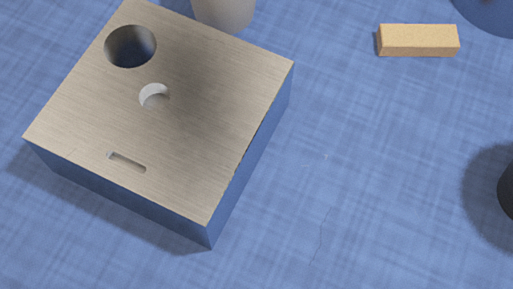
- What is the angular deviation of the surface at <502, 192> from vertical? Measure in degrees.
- 9°.
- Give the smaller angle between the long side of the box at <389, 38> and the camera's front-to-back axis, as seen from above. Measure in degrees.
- 88°.
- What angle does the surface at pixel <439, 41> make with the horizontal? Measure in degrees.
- 1°.
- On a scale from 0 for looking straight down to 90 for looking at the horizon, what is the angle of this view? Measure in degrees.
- 25°.
